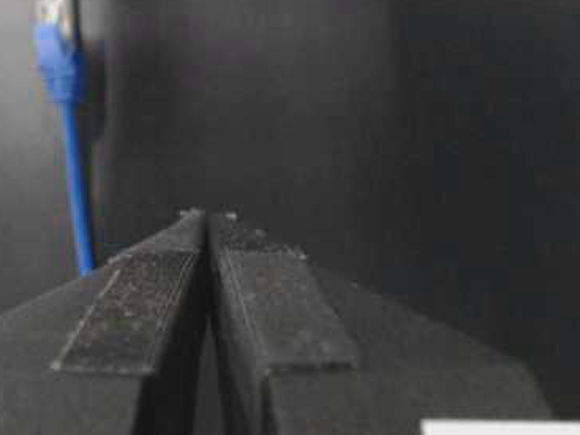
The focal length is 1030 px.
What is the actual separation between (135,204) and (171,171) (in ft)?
0.051

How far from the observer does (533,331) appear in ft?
1.028

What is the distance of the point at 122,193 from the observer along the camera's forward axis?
31.7 cm

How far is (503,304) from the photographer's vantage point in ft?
1.033

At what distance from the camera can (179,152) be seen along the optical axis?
12.63 inches

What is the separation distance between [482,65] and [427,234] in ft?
0.191

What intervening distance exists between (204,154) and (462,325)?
94mm

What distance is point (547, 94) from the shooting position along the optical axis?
33.0cm

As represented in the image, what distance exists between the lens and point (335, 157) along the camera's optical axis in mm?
322

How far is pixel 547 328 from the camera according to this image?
0.314 meters

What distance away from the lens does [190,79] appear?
326 millimetres

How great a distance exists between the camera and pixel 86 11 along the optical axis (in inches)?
12.99

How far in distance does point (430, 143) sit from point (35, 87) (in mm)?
126

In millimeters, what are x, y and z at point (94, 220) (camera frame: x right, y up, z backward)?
(-61, -1, -315)

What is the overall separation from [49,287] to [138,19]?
91mm

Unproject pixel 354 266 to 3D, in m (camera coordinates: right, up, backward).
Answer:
(0.020, -0.015, -0.315)

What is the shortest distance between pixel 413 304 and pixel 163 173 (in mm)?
86

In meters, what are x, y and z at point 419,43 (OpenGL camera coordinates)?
(0.041, 0.055, -0.332)
